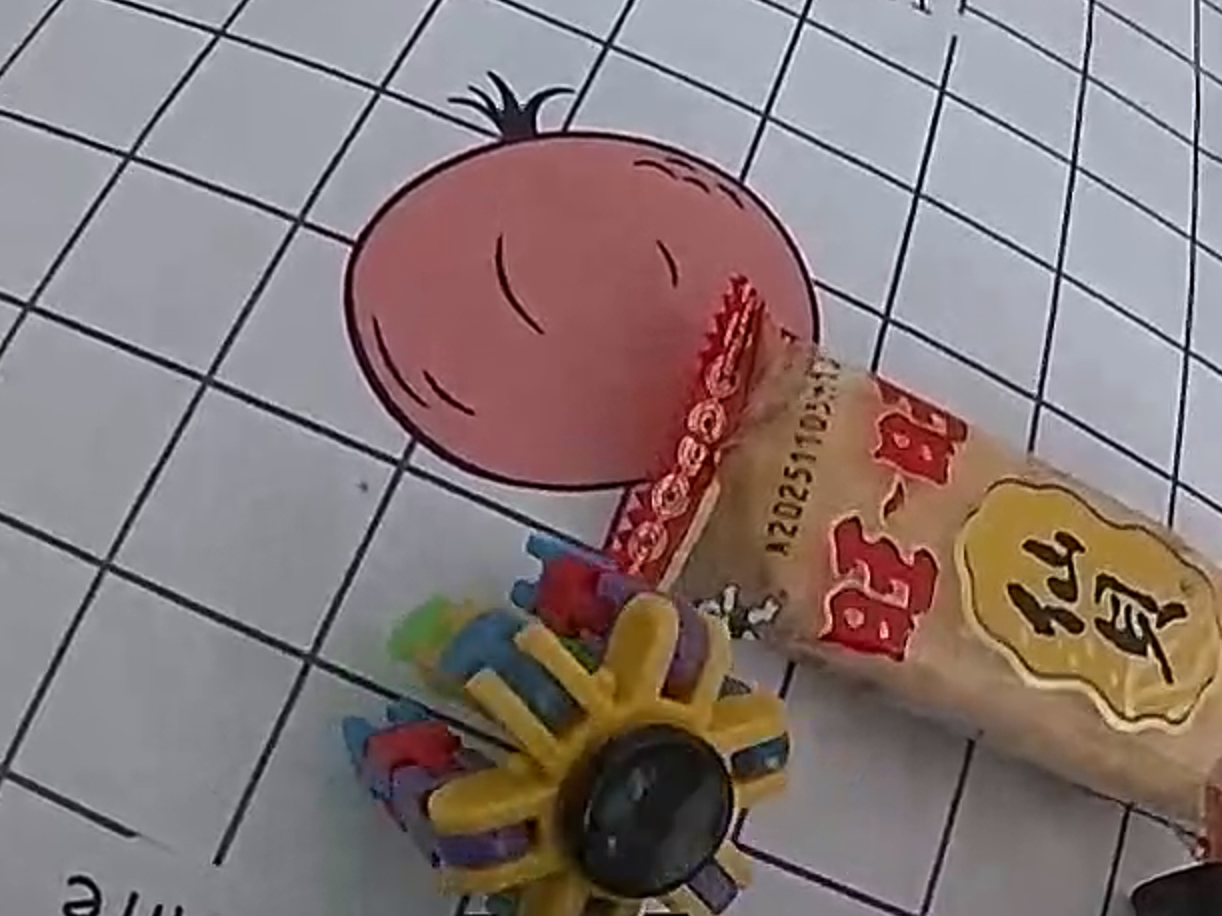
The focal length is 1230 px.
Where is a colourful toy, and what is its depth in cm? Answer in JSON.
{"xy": [633, 759], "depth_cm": 11.8}
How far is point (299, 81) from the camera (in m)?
0.178
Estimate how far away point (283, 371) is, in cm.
16.3
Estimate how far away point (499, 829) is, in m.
0.122
